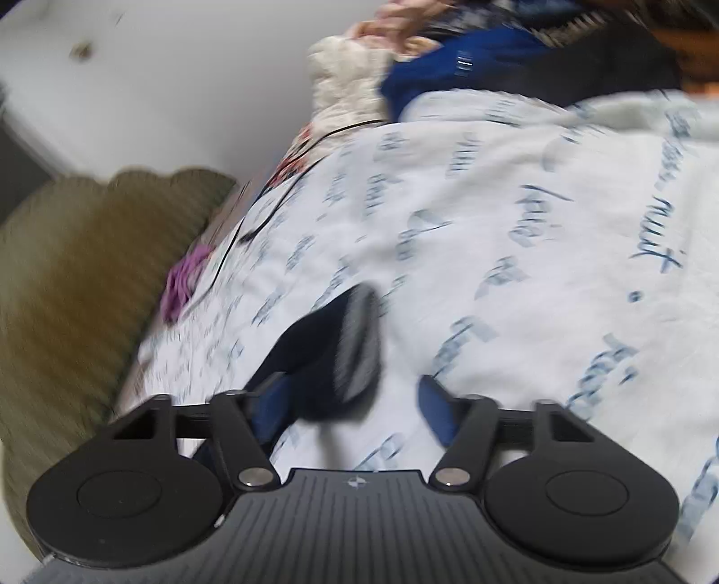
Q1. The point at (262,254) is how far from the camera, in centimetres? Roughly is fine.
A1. 35 centimetres.

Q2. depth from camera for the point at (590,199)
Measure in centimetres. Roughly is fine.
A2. 13 centimetres.

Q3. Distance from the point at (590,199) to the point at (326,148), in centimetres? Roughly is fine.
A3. 37 centimetres.

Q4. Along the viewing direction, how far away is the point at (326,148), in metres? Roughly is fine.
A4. 0.43 metres.

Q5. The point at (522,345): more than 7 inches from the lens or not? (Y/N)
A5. N.

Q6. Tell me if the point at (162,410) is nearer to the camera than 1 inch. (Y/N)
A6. N.

